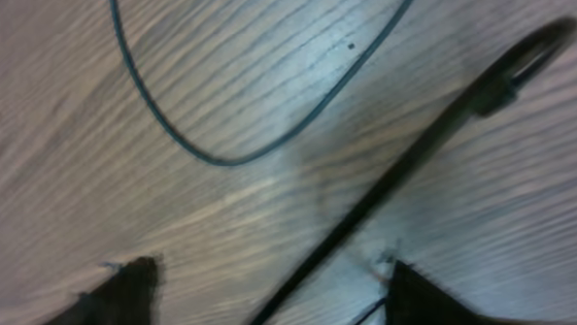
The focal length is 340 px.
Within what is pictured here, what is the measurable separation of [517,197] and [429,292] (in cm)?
14.6

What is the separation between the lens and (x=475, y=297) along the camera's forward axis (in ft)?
0.664

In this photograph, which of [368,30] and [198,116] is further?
[198,116]

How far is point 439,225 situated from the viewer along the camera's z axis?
0.648 feet

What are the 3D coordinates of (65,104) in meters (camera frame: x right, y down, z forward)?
(-0.162, -0.042, 0.234)

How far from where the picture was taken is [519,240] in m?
0.190

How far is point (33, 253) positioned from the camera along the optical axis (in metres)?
0.273

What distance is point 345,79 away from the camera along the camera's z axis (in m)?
0.186

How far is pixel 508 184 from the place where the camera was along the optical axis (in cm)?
18.5

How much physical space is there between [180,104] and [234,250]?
10.4cm

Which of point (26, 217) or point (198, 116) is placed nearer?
point (198, 116)

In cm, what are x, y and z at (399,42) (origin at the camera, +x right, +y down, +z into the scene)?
(6.0, -6.5, 18.0)

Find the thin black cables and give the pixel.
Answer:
(226, 161)

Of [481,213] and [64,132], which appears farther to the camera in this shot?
[64,132]

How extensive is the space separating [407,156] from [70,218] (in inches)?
9.90

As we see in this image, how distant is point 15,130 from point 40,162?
0.104ft

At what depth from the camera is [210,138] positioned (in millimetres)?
215

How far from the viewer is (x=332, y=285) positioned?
0.221 metres
